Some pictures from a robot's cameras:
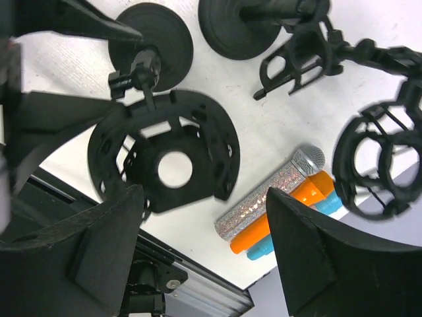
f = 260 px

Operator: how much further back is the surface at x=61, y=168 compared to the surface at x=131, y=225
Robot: 28.2 cm
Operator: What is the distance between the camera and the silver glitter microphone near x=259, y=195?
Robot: 46.3 cm
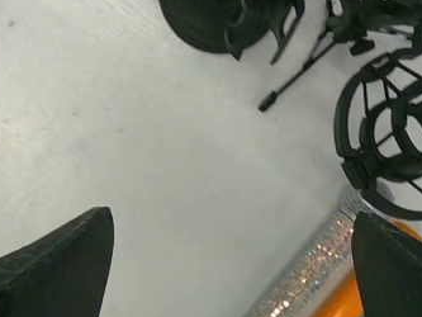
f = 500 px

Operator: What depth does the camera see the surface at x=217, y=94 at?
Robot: 48.5 cm
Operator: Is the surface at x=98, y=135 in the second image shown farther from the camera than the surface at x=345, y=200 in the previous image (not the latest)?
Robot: yes
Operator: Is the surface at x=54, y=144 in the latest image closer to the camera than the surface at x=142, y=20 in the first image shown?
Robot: no
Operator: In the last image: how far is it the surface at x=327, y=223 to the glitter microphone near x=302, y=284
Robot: 6.8 cm
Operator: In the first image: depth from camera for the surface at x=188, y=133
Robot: 21.7 cm
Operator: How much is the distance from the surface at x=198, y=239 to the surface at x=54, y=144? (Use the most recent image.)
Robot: 16.8 cm
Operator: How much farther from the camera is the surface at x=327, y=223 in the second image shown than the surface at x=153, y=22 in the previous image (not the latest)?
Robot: 19.3 cm
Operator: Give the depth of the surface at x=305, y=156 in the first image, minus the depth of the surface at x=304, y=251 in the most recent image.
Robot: -9.0 cm
